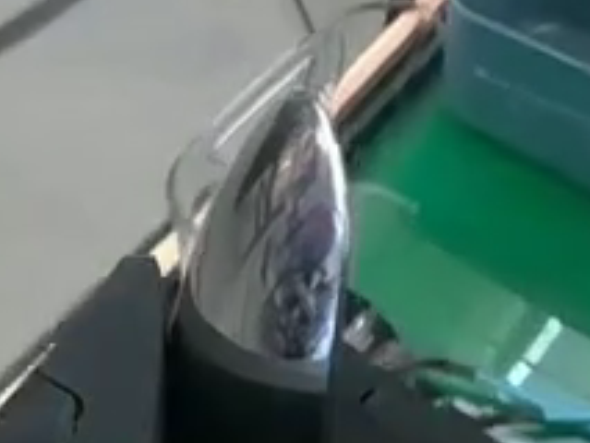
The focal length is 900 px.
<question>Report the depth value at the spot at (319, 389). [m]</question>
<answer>0.074 m</answer>
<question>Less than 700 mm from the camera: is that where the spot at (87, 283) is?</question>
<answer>No</answer>
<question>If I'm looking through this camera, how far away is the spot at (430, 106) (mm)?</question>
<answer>522 mm</answer>
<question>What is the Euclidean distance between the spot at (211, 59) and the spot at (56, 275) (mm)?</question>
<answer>631 mm</answer>
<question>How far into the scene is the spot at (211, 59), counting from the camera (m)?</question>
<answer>1.849 m</answer>
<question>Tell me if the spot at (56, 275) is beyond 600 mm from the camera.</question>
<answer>Yes</answer>
